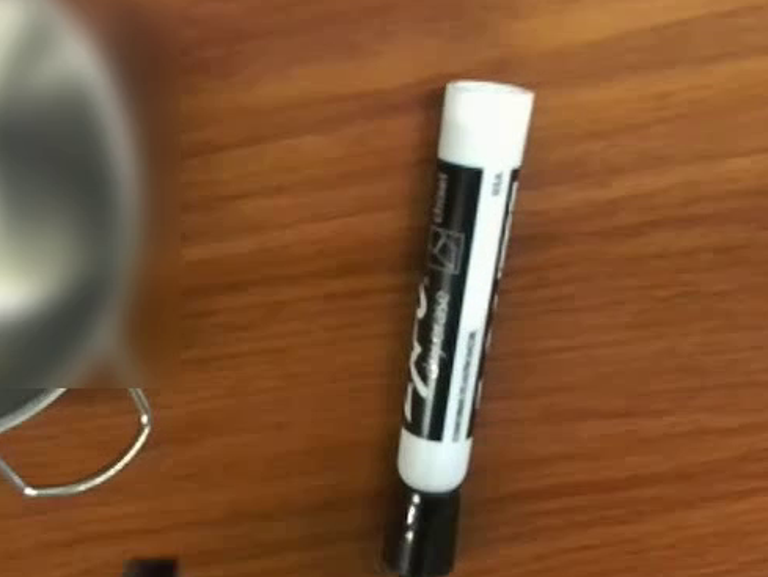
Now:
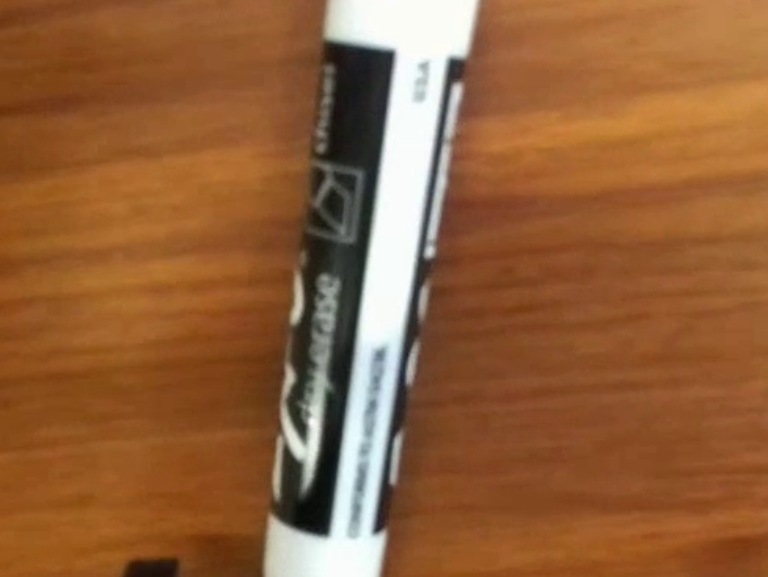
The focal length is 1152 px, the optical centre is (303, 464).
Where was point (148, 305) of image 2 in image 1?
[325, 306]
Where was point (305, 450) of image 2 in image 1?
[427, 391]
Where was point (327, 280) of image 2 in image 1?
[441, 294]
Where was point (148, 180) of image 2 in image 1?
[327, 233]
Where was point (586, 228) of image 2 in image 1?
[588, 252]
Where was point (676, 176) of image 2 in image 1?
[640, 220]
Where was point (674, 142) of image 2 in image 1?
[639, 201]
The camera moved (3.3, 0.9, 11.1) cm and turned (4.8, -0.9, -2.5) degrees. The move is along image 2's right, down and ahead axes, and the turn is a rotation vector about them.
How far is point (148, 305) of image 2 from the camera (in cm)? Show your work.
Match in image 1: (325, 306)
Lens distortion: small
With the camera's turn undone = (325, 306) rotated by (-4.8, 0.9, 2.5) degrees = (348, 405)
Disparity in x = 348 - 148 = 200 px
Pixels from centre = 348 - 303 = 45 px
Depth = (focal length · move right - pixels from centre · move ahead) / disparity = (1152 · 3.3 - 45 · 11.1) / 200 = (3801.6 - 499.5) / 200 = 3302.1 / 200 = 16.5 cm
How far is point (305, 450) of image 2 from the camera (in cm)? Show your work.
Match in image 1: (427, 391)
Lens distortion: small
With the camera's turn undone = (427, 391) rotated by (-4.8, 0.9, 2.5) degrees = (446, 493)
Disparity in x = 446 - 305 = 141 px
Pixels from centre = 446 - 303 = 143 px
Depth = (focal length · move right - pixels from centre · move ahead) / disparity = (1152 · 3.3 - 143 · 11.1) / 141 = (3801.6 - 1587.3) / 141 = 2214.3 / 141 = 15.7 cm
